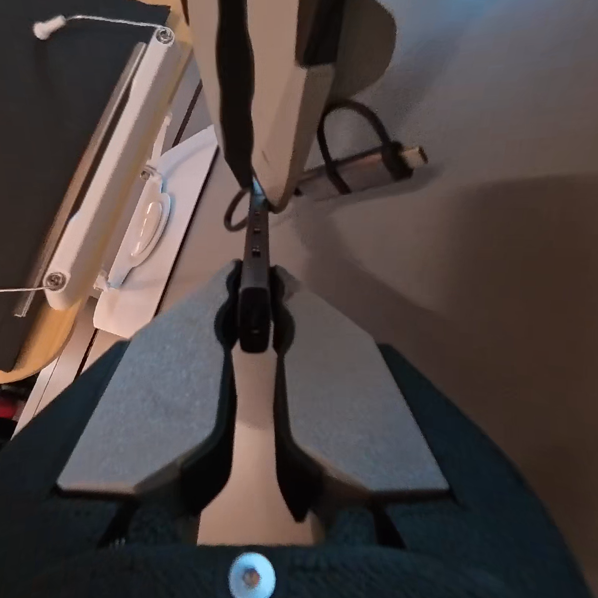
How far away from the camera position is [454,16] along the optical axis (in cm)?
21.4

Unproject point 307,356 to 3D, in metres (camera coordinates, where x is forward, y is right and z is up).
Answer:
(0.091, 0.001, -0.013)

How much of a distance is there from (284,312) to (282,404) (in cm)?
3.2

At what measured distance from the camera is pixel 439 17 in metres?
0.222

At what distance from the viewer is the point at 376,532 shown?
6.2cm

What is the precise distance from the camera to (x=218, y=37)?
141mm

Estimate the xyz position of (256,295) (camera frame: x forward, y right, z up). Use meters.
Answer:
(0.105, -0.012, 0.001)

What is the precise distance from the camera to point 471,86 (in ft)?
0.620

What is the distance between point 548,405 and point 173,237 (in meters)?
0.315

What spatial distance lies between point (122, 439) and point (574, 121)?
0.575ft

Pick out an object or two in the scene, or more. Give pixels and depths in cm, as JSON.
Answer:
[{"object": "desk", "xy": [499, 291], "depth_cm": 14.6}]

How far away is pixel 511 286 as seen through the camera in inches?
5.67

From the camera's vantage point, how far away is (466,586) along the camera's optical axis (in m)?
0.051

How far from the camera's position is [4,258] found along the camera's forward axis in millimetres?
239
